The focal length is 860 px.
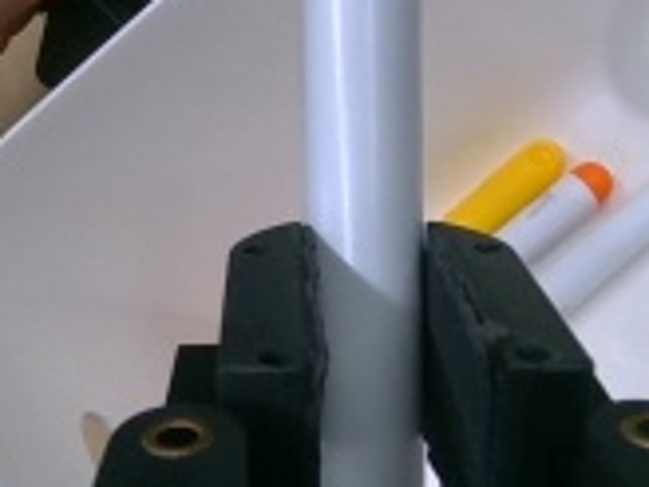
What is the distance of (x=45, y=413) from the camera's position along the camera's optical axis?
19.6 centimetres

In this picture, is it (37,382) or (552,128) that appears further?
(552,128)

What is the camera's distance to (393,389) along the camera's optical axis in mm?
96

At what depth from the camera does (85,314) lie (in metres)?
0.235

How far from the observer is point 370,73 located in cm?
9.6

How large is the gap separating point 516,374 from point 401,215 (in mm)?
29

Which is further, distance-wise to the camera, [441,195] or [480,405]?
[441,195]

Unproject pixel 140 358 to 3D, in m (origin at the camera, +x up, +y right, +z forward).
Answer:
(-0.034, -0.054, 0.252)

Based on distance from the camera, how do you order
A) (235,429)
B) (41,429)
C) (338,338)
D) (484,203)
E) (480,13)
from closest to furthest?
(235,429), (338,338), (41,429), (480,13), (484,203)

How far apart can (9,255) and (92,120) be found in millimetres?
39

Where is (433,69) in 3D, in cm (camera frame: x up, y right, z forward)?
(5.4, 3.3, 26.6)

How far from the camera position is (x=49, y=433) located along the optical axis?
0.191m

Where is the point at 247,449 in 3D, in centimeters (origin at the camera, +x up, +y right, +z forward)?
(-1.8, -0.7, 7.4)

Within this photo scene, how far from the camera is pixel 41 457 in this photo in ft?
0.598

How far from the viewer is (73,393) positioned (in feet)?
0.698

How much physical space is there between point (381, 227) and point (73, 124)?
13.3 cm

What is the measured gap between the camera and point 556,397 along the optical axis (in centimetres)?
7.3

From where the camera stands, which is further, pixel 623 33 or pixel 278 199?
pixel 623 33

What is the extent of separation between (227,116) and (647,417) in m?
0.176

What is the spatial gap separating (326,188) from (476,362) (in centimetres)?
3.0

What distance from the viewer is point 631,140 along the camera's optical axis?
0.981 feet

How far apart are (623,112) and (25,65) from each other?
302mm

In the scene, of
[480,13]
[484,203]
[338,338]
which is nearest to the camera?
[338,338]
